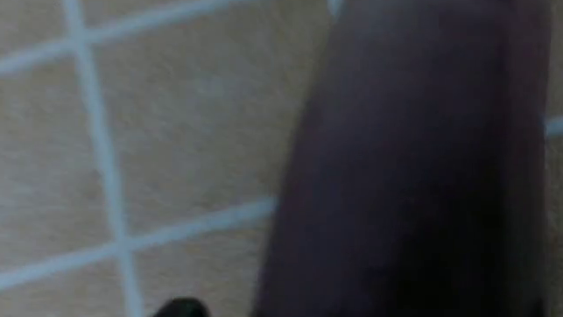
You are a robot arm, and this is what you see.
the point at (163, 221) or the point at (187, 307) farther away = point at (163, 221)
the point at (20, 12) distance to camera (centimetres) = 17.8
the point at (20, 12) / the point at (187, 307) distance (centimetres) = 9.3
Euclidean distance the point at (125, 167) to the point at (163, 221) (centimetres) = 1.4
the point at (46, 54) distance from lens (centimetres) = 17.7
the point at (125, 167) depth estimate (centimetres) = 17.1
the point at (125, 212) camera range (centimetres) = 17.1
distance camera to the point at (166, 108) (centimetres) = 16.9
